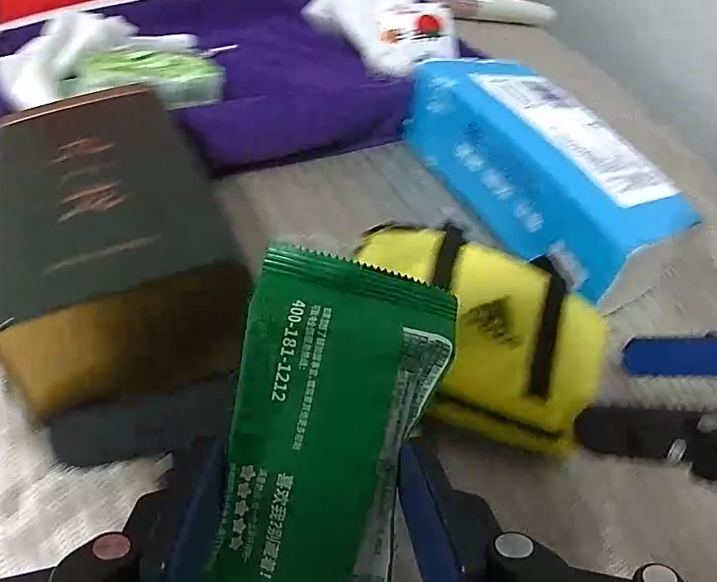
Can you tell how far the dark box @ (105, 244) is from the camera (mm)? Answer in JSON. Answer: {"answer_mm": 128}
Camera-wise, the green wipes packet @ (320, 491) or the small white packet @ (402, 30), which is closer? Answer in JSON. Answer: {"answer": "green wipes packet"}
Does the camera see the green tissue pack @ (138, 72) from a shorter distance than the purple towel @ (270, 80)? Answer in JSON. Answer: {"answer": true}
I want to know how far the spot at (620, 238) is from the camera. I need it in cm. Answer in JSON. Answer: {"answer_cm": 18.8}
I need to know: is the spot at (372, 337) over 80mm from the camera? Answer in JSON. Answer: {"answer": true}
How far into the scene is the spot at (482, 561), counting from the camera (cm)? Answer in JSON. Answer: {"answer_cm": 7.4}
